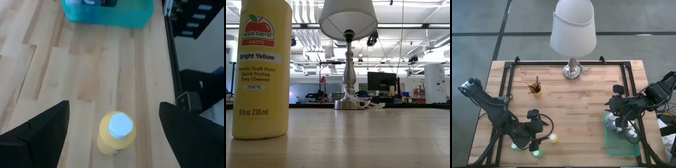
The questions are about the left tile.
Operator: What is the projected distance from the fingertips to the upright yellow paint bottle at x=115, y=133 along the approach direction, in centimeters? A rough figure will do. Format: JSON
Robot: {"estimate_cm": 6}
